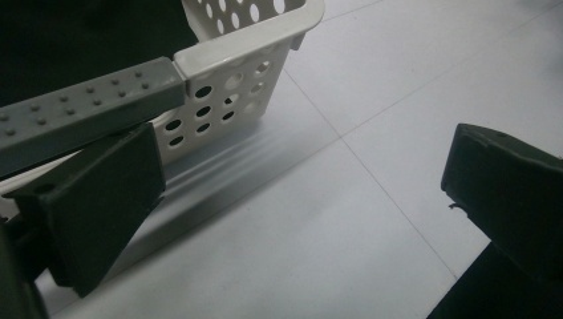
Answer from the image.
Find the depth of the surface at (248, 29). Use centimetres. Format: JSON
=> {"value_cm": 10}
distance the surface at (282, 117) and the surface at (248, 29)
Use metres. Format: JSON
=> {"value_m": 0.09}
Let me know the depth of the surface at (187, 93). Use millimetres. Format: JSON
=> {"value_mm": 94}
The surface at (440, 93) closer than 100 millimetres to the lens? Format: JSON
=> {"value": false}
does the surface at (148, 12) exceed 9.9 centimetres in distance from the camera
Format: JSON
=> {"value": true}
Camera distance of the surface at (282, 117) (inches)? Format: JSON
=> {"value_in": 7}
